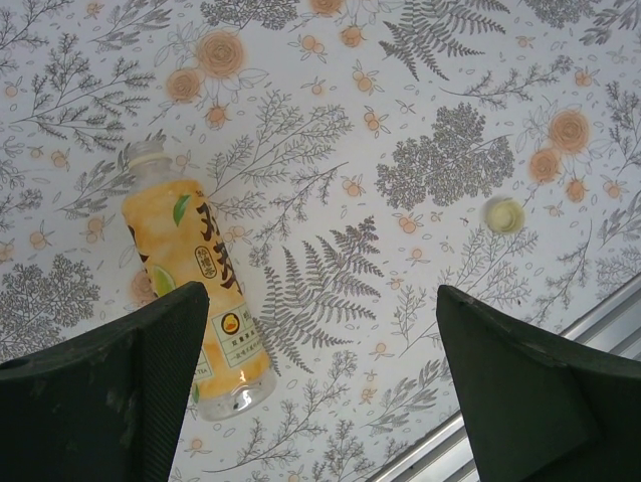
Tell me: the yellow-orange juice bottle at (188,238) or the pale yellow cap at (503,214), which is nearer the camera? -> yellow-orange juice bottle
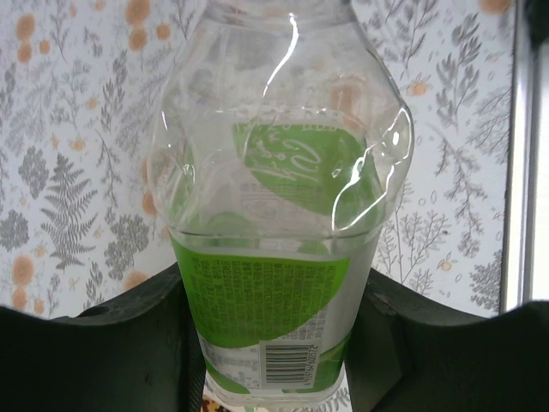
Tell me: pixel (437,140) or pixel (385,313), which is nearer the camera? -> pixel (385,313)
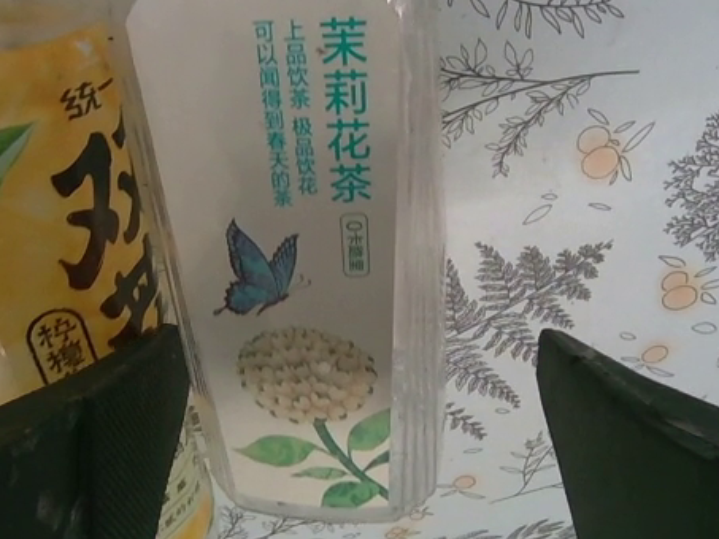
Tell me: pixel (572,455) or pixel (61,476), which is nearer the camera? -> pixel (61,476)
